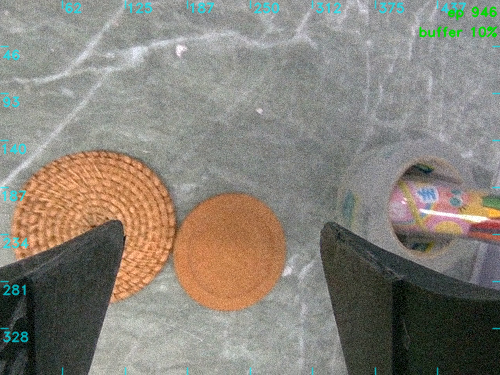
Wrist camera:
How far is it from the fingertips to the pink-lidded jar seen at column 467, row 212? roughly 7.9 inches
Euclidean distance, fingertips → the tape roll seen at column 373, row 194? That's about 6.3 inches.
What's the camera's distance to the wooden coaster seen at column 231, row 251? Estimated at 10.4 inches.
